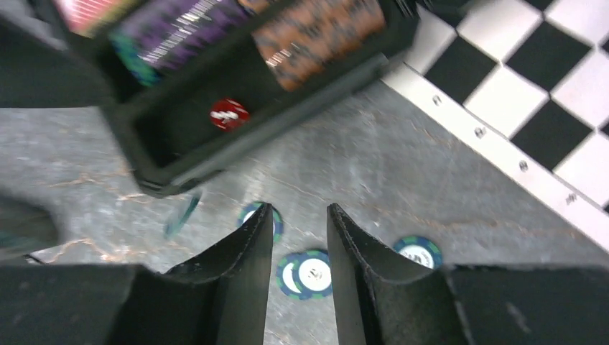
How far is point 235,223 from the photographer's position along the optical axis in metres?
0.268

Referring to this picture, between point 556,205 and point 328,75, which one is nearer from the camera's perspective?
point 328,75

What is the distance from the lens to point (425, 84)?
220mm

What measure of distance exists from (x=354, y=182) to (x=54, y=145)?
299 millimetres

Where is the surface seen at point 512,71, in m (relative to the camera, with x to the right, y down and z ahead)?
(0.141, -0.069, 0.207)

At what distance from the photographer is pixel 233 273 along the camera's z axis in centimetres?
7.0

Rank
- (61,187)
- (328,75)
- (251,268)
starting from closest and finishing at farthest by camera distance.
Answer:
(251,268)
(328,75)
(61,187)

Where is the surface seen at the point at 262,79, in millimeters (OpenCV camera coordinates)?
(-28, -64, 212)

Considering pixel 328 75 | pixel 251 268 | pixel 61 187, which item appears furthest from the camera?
pixel 61 187

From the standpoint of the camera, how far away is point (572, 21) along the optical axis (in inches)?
7.75

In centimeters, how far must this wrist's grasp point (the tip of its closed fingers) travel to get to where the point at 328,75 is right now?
8.3

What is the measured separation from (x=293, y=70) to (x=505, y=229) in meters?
0.184

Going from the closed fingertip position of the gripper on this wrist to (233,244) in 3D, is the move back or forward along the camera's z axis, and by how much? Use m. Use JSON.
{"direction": "back", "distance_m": 0.056}

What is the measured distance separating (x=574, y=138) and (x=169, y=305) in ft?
0.846

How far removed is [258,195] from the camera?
0.858 ft

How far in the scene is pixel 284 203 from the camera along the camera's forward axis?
257 mm

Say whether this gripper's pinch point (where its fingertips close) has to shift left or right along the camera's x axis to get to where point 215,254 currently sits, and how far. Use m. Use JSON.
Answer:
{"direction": "left", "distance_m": 0.022}

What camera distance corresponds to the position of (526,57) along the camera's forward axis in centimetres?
20.5

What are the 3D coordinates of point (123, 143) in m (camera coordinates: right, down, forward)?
(-0.123, -0.021, 0.211)

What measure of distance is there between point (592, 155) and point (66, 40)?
362mm

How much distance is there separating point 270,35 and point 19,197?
33.8cm

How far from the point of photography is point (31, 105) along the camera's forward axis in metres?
0.146

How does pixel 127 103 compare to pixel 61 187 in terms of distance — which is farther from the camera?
pixel 61 187

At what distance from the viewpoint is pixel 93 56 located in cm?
21.0

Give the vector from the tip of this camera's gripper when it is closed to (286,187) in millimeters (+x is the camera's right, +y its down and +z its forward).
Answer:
(-12, -5, 106)

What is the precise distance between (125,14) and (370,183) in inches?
8.10

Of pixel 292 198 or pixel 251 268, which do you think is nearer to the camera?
pixel 251 268
